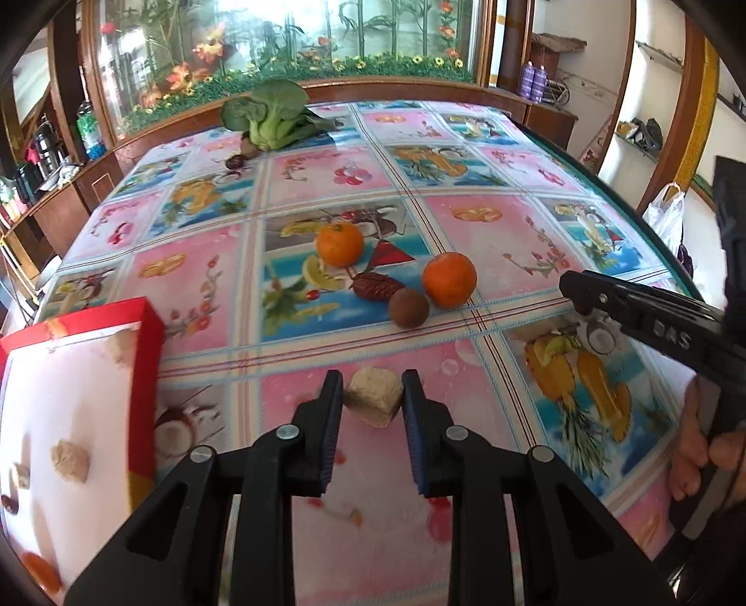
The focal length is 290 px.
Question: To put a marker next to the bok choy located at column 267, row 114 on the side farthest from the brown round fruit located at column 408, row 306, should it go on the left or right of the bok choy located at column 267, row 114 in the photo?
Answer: left

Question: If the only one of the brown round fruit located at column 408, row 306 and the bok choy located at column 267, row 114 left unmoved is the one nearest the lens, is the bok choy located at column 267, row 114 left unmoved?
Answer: no

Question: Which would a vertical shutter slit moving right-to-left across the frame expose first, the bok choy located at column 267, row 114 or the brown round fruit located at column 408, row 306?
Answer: the brown round fruit

